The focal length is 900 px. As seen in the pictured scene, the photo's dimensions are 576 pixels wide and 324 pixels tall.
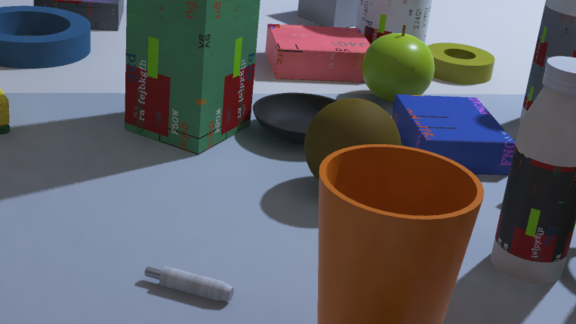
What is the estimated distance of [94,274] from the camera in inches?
20.02

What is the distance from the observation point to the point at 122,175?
0.622m

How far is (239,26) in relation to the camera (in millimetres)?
660

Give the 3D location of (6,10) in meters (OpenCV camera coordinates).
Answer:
(-0.269, -0.145, 0.862)

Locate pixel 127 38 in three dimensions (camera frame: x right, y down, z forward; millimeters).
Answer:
(-117, -90, 658)

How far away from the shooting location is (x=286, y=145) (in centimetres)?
69.3

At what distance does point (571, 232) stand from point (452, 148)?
0.473 ft

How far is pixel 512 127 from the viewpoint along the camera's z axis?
0.771m

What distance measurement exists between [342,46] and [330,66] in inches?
0.95

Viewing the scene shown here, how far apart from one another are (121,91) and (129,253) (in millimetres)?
266

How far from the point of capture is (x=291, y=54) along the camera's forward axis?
0.820m

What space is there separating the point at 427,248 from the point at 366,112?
232 mm

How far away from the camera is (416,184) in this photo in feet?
1.420

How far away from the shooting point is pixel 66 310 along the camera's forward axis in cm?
47.5

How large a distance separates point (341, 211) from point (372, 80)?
413 mm

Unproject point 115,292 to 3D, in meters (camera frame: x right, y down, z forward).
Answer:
(-0.094, 0.072, 0.494)

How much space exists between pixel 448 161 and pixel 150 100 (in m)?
0.306

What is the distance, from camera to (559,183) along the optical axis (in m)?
0.514
